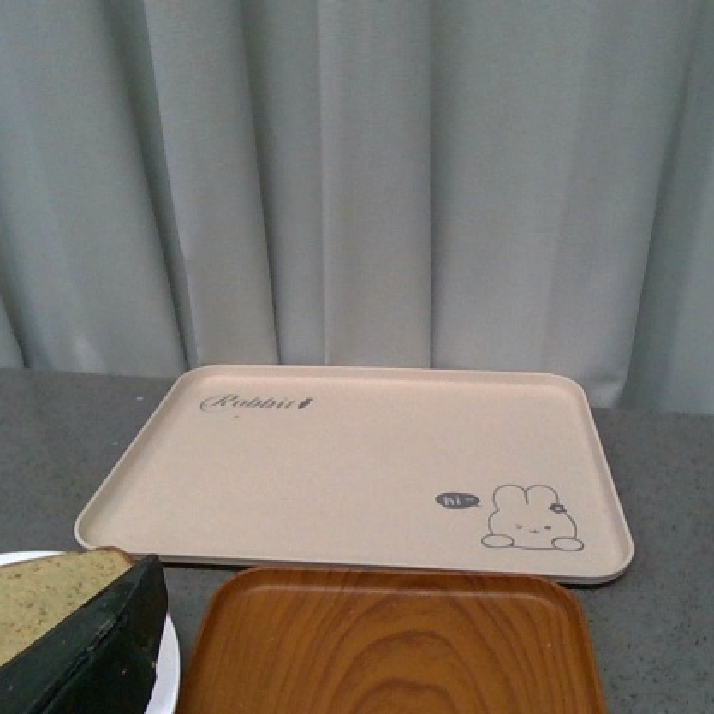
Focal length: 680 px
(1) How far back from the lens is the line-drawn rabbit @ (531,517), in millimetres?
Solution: 486 mm.
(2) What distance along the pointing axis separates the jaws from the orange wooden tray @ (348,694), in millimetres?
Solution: 166 mm.
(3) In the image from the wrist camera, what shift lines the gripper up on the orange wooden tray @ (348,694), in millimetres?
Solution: 24 mm left / 241 mm down.
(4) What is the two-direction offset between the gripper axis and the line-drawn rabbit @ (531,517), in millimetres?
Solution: 100 mm right / 235 mm down.
